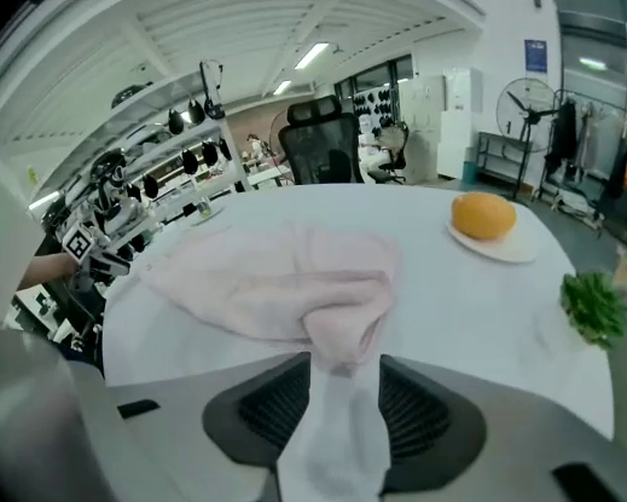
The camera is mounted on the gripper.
The distance of the surface at column 196, row 375 from the surface at column 494, row 155 is about 3417 millimetres.
A straight line from the surface at column 221, row 230 to the surface at column 331, row 218 would be 296 millimetres long.
The surface at column 383, row 316 sits 164 millimetres from the camera.
The depth of the surface at column 331, row 218 minus the depth of the surface at column 425, row 267 comes out to 164 millimetres.
The real-world distance between the surface at column 383, row 316 and the surface at column 440, row 117 is approximately 3319 millimetres.
The camera is separated from the surface at column 196, row 375 by 166 millimetres.
Of the pair the surface at column 221, row 230 and the surface at column 494, row 155, the one farther out is the surface at column 494, row 155.
The estimated depth of the surface at column 440, row 117 from the camera is 2028 millimetres.
